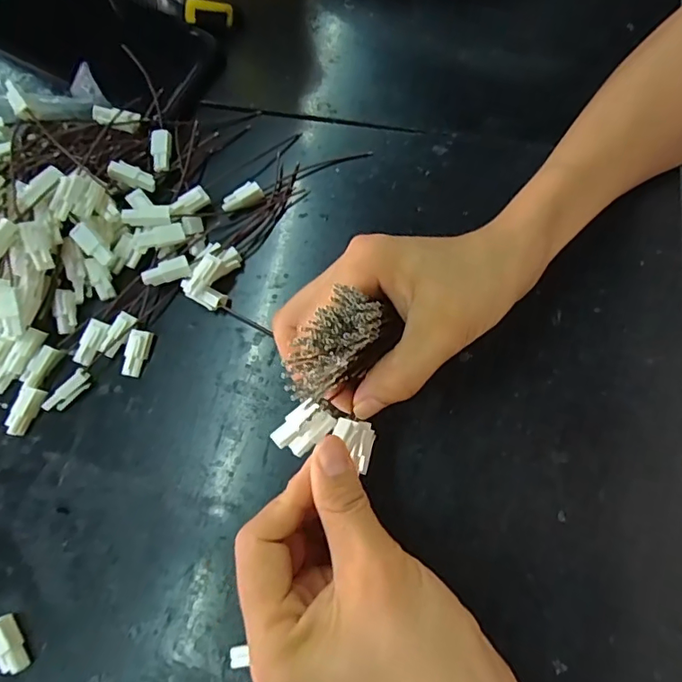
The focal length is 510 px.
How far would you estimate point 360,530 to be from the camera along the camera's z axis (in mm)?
196

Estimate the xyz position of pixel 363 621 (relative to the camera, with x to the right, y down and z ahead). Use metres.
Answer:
(0.009, 0.096, 0.181)

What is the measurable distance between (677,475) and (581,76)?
250mm

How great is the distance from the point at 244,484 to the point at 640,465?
20.4 centimetres

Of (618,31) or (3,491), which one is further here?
(618,31)

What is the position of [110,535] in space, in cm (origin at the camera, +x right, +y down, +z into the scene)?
(-11.4, 9.7, 27.7)

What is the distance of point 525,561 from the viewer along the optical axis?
250 mm

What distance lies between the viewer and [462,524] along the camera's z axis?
25.7 cm

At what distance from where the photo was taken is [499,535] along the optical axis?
0.831 ft

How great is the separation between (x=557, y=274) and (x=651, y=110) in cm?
9.5

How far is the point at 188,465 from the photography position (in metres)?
0.281

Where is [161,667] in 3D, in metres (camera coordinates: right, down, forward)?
(-0.082, 0.152, 0.258)

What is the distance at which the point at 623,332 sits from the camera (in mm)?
271

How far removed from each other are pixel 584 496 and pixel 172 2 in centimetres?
38.5

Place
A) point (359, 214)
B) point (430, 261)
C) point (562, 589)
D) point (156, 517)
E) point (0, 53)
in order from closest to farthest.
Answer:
1. point (430, 261)
2. point (562, 589)
3. point (156, 517)
4. point (359, 214)
5. point (0, 53)

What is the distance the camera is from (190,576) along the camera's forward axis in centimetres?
26.7

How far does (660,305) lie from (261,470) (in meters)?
0.237

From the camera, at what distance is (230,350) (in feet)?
0.965

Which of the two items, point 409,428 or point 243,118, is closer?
point 409,428

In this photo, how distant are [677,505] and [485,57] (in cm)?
29.2

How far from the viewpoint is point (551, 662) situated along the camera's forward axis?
9.44 inches

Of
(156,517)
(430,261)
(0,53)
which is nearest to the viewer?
(430,261)

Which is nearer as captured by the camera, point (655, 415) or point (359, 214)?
point (655, 415)
